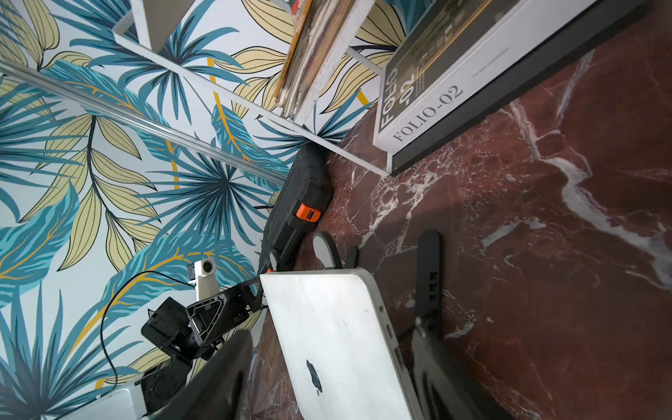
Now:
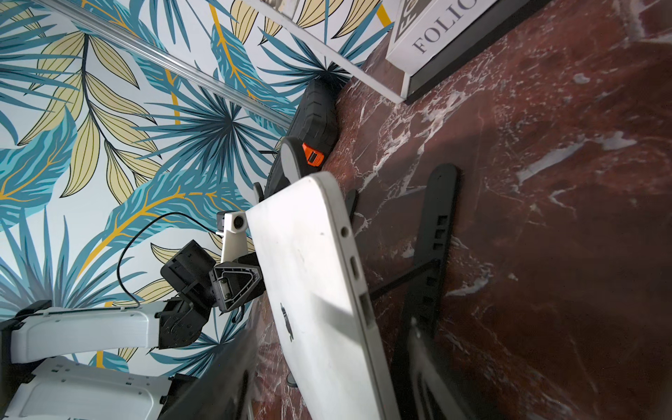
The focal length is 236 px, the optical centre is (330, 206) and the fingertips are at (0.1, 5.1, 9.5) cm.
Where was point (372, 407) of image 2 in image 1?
out of view
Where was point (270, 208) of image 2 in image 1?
[306, 284]
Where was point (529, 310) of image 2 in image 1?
[504, 344]
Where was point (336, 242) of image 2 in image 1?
[377, 317]
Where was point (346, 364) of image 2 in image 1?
[388, 403]
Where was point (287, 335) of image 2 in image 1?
[312, 389]
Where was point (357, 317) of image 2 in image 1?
[395, 366]
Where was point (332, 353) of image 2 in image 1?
[372, 396]
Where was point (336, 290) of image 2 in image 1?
[378, 347]
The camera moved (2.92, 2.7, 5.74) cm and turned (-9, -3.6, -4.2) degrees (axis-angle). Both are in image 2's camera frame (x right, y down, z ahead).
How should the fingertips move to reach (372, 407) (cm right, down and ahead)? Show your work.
Same point in image 1: out of view, so can't triangulate
Depth by eye: about 8.6 cm
Right of the camera: about 1.5 cm
Down from the camera: about 6.8 cm
Offset = (right, down, depth) - fingertips = (1.5, 6.8, 8.6) - (0.1, 5.1, 9.5) = (1.4, 1.7, -0.9) cm
Between the fingers? maybe
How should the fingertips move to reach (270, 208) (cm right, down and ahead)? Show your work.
Same point in image 1: (306, 284)
Lens distortion: small
Without the rotation = (306, 284) rotated by (9, 3.6, 4.2) degrees = (317, 243)
Shift in x = 317 - 270 = 47 px
Pixels from centre = 317 - 330 = -13 px
Depth = (focal length * move right - pixels from centre * move ahead) / shift = (236 * 2.92 - (-13) * 5.74) / 47 = (689.12 - (-74.62)) / 47 = 763.74 / 47 = 16.2 cm
Right of the camera = (x - centre x) * depth / focal length = (270 - 330) * 16.2 / 236 = -4.1 cm
Down from the camera = (y - centre y) * depth / focal length = (208 - 206) * 16.2 / 236 = 0.1 cm
Offset = (right, down, depth) - fingertips = (-4.1, 0.1, 16.2) - (0.1, 5.1, 9.5) = (-4.2, -5.0, 6.7) cm
Between the fingers? no
